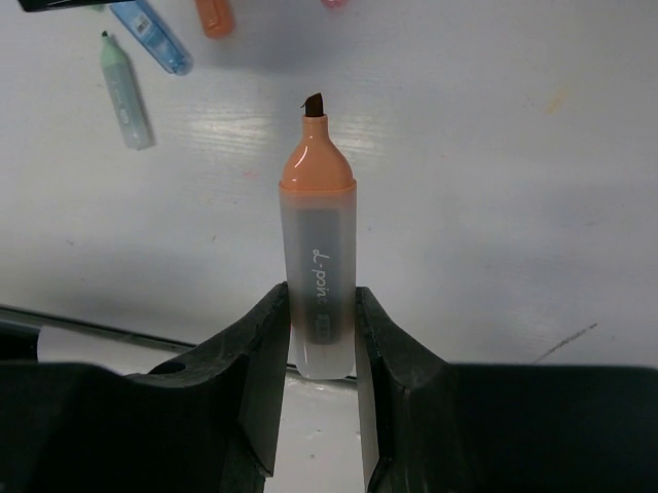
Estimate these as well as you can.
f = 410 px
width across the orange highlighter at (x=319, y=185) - 2.2 centimetres.
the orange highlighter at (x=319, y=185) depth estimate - 11.5 centimetres.
